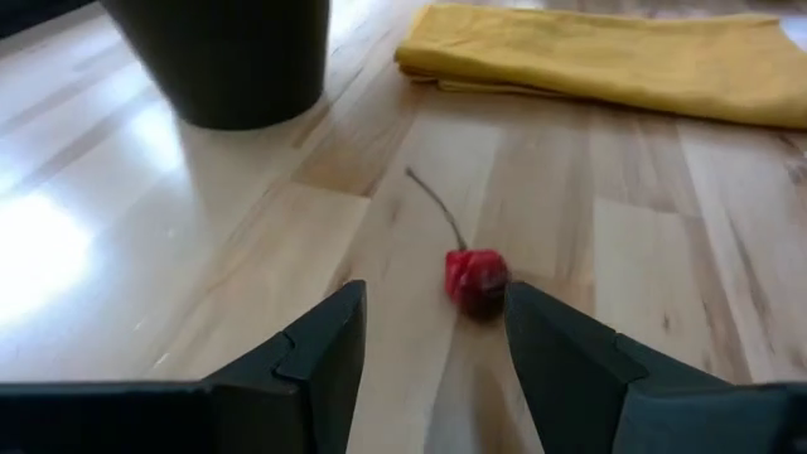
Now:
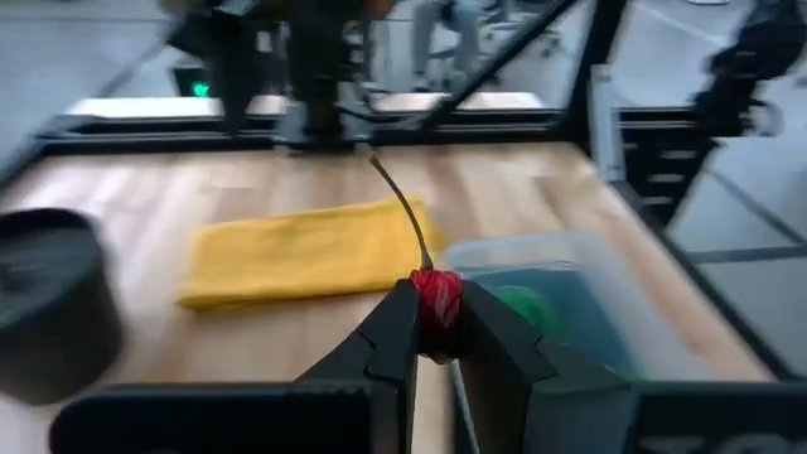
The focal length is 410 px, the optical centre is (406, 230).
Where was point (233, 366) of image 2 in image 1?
[470, 156]
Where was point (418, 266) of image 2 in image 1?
[797, 96]
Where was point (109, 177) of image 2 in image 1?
out of view
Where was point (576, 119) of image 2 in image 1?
out of view
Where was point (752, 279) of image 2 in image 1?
out of view
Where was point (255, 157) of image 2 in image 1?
out of view
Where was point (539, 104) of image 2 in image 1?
out of view
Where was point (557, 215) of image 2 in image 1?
out of view
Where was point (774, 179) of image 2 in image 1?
out of view
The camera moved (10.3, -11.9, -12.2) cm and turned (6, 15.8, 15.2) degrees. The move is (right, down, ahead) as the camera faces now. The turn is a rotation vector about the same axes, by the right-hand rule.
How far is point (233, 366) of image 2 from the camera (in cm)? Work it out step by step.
In image 1: (470, 156)
Lens distortion: small
With the camera's turn undone = (470, 156) rotated by (-6, -15.8, -15.2) degrees = (342, 200)
Shift in y = 200 - 366 = -166 px
Pixels from centre = 200 - 230 = -30 px
Depth = (focal length * move down - pixels from centre * move ahead) / shift = (410 * (-11.9) - (-30) * (-12.2)) / (-166) = (-4879 - 366) / (-166) = -5245 / (-166) = 31.6 cm
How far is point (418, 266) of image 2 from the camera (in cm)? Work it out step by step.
In image 1: (797, 96)
Lens distortion: small
With the camera's turn undone = (797, 96) rotated by (-6, -15.8, -15.2) degrees = (584, 96)
Shift in y = 96 - 266 = -170 px
Pixels from centre = 96 - 230 = -134 px
Depth = (focal length * move down - pixels from centre * move ahead) / shift = (410 * (-11.9) - (-134) * (-12.2)) / (-170) = (-4879 - 1634.8) / (-170) = -6513.8 / (-170) = 38.3 cm
